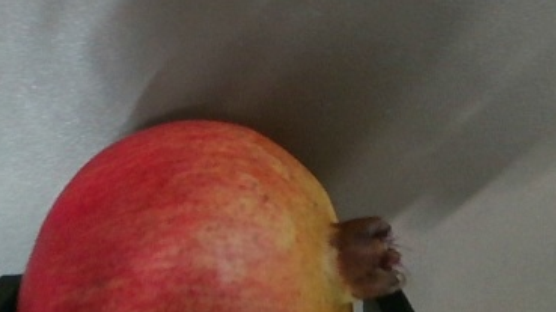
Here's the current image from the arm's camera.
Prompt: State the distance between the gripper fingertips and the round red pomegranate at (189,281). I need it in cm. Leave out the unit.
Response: 5.7

